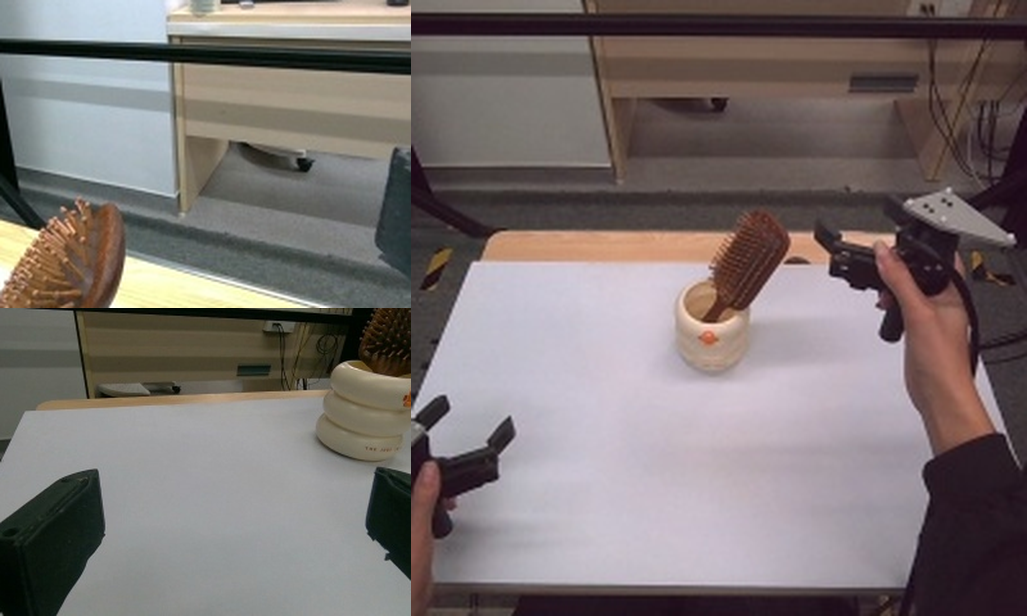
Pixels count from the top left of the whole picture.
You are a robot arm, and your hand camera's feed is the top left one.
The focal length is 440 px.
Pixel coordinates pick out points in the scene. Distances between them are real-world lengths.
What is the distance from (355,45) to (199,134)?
0.570 metres

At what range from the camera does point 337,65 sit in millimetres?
966

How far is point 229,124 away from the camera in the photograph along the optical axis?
1.479 meters

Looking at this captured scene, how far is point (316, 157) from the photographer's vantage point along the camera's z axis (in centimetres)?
205.1

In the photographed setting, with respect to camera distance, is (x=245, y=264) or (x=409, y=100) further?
(x=245, y=264)

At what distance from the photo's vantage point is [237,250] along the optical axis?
1.494 meters

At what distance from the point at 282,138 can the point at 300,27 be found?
37.6 centimetres

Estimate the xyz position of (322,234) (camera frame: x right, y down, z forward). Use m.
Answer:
(0.383, 0.266, 1.568)

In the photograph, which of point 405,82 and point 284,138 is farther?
point 284,138

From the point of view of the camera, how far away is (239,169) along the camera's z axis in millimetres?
1974

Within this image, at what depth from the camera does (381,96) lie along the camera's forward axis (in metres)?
1.288

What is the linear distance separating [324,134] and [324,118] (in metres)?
0.053

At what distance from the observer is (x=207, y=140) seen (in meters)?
1.787

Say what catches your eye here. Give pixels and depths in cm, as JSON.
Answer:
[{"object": "brush", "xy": [55, 294], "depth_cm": 19.6}]

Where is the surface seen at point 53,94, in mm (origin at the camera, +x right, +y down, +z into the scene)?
(-581, -229, 1612)

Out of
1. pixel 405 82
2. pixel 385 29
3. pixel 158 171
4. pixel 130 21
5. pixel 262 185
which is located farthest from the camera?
pixel 262 185

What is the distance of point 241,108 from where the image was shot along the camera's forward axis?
1.435m

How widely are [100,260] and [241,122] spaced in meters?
1.277
